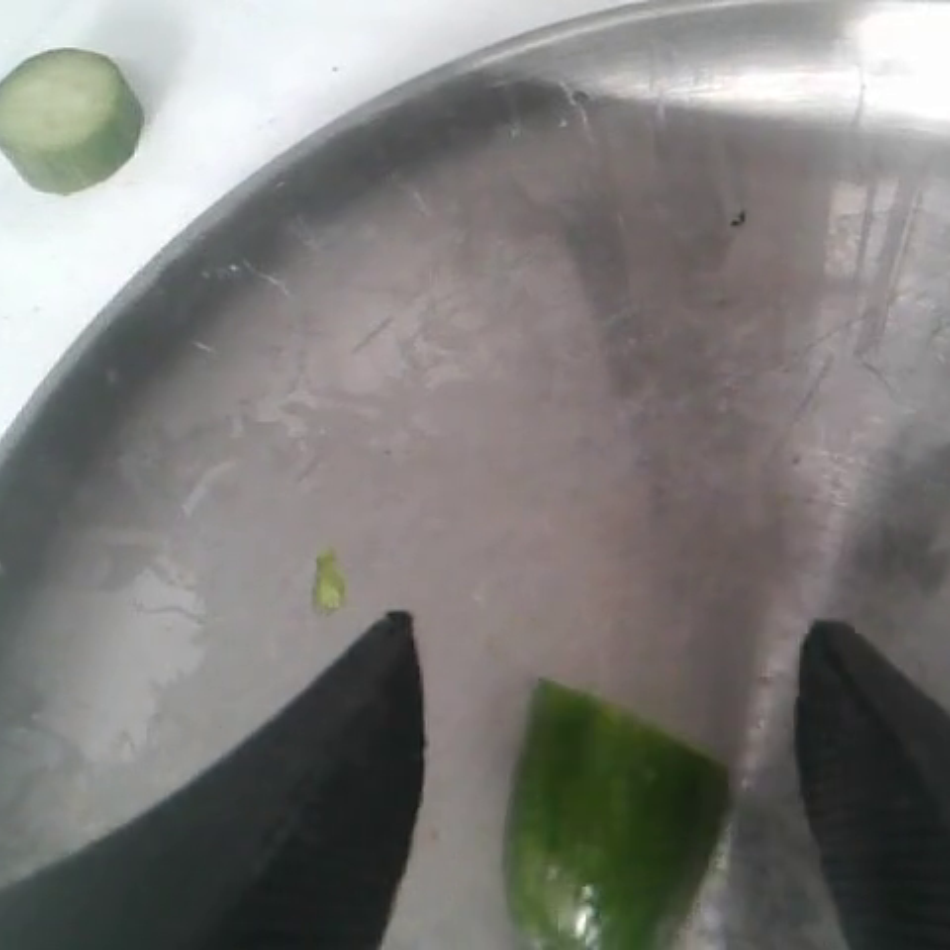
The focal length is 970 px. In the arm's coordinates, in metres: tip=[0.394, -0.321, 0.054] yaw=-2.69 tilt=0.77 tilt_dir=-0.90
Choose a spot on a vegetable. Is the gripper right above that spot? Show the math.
Vegetable: at (614, 824)
Going straight down, the gripper lands at: (639, 708)
Error right in the image ≈ -0.003 m
Error up in the image ≈ -0.015 m
Image right, in the arm's axes = (cos(yaw), sin(yaw)) = (cos(-2.69), sin(-2.69)) = (-0.900, -0.436)
Image up, in the arm's axes = (-sin(yaw), cos(yaw)) = (0.436, -0.900)
Move = error right × image right + error up × image up = -0.003 × (-0.900, -0.436) + (-0.015) × (0.436, -0.900) = (-0.004, 0.015) m
Target = tip + move = (0.394, -0.321) + (-0.004, 0.015) = (0.390, -0.306) m
Length of the move = √((-0.004)² + 0.015²) = 0.016 m
Lined up (within 0.02 m)? 0.016 < 0.02, so yes
